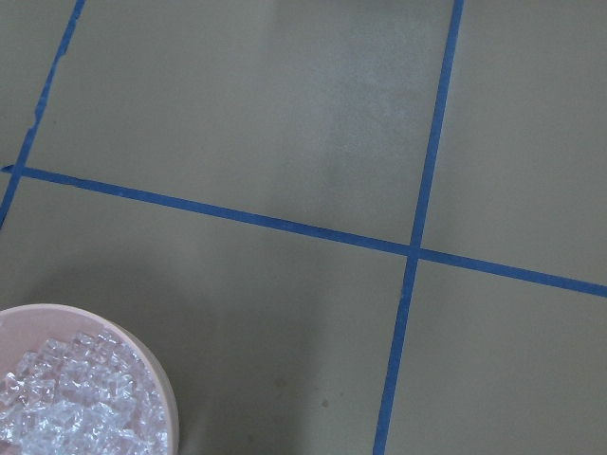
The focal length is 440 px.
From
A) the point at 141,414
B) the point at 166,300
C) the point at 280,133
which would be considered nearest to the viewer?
the point at 141,414

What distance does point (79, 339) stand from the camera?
1.228ft

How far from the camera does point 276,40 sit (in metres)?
0.462

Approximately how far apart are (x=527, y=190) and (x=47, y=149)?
1.568ft

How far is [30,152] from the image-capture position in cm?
44.7

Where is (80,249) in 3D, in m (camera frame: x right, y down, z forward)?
(-0.217, 0.023, 0.424)

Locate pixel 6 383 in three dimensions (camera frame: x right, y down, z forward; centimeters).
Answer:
(-25.1, 13.3, 36.7)

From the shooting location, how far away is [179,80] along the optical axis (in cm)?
45.7

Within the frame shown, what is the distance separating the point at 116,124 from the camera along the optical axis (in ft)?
1.475

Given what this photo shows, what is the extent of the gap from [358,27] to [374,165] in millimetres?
153

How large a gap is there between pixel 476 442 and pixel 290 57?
1.327 ft

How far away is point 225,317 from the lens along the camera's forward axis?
15.96 inches

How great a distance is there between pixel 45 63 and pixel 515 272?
524mm

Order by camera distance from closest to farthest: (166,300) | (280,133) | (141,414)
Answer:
(141,414)
(166,300)
(280,133)

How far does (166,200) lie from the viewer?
431mm

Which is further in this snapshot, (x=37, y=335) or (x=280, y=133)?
(x=280, y=133)

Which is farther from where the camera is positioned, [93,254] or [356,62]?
[356,62]

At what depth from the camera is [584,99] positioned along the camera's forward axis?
1.426ft

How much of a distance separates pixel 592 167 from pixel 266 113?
0.321 m

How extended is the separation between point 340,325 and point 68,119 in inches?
13.60

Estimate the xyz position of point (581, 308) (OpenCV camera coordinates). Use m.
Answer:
(0.250, 0.074, 0.394)

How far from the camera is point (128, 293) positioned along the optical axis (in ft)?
1.357
